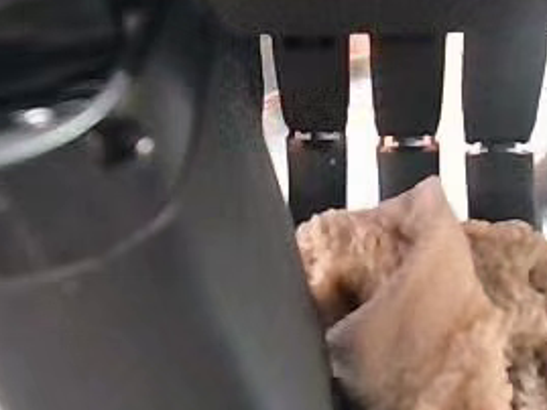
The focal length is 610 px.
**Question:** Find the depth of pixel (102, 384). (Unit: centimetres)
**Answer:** 7.0 cm

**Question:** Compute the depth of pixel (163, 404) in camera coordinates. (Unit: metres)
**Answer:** 0.072 m

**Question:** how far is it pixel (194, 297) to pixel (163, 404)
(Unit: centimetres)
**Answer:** 1.5 cm

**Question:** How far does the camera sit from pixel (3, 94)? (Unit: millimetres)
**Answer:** 63 mm

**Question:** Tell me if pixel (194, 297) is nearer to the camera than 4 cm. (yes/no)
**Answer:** no

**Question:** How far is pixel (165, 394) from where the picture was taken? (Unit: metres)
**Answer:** 0.071 m

